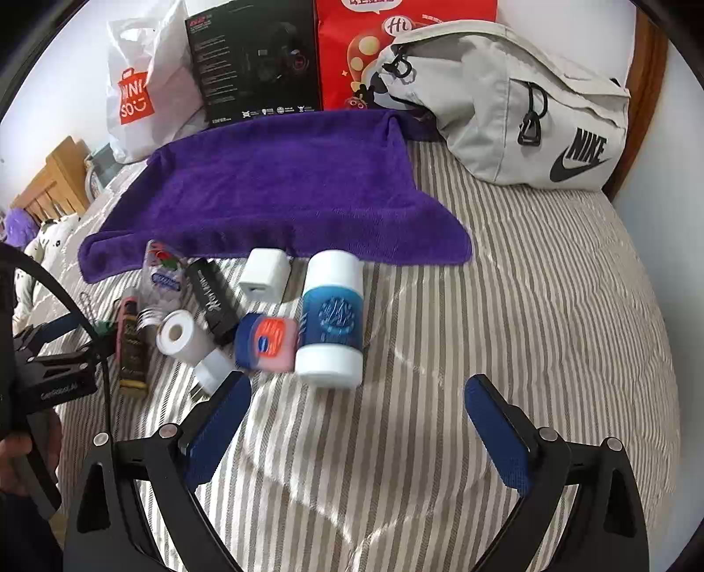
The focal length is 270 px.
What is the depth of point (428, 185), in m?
0.247
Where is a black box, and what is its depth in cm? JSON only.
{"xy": [253, 84], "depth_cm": 29.5}
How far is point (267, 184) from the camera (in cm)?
24.7
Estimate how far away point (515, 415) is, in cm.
7.4
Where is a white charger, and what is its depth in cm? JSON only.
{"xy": [267, 269], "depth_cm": 16.6}
